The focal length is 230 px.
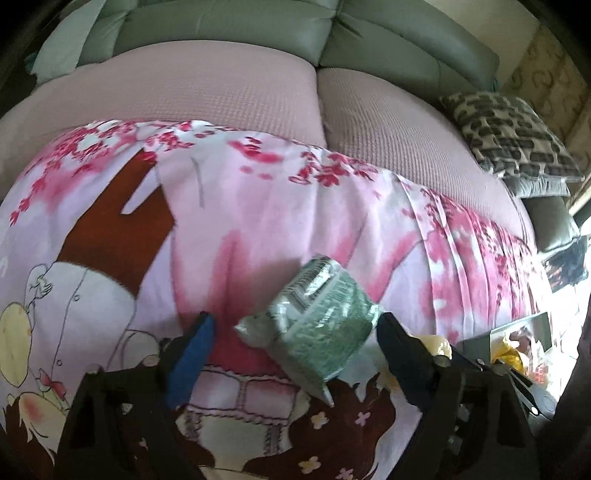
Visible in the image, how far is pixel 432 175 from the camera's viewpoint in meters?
0.280

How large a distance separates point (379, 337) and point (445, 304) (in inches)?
4.15

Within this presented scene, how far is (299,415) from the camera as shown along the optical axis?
0.104 meters

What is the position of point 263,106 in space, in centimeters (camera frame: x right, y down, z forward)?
(-4.3, -20.6, 26.6)

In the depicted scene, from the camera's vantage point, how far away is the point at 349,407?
112mm

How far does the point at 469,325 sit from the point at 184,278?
9.52 inches

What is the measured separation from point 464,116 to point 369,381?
0.676 metres

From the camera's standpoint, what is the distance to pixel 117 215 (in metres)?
0.119

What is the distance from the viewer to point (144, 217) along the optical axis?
0.124m

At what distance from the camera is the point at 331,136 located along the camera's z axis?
1.016 feet

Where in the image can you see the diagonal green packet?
(321, 325)

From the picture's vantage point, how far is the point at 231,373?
4.18 inches

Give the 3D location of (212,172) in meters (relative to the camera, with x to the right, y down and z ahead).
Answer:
(-0.062, -0.062, 0.157)

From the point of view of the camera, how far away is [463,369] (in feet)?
0.198

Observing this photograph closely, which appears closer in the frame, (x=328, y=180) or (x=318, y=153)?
(x=328, y=180)

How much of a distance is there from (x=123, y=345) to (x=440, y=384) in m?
0.146
